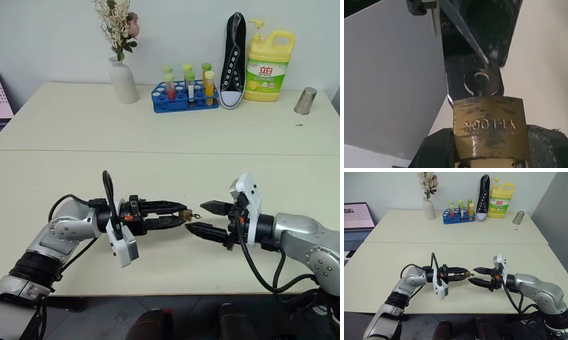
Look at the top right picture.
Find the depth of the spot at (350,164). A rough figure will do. 0.82m.
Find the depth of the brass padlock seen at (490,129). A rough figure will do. 0.09m.
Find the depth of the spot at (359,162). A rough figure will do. 0.84m.
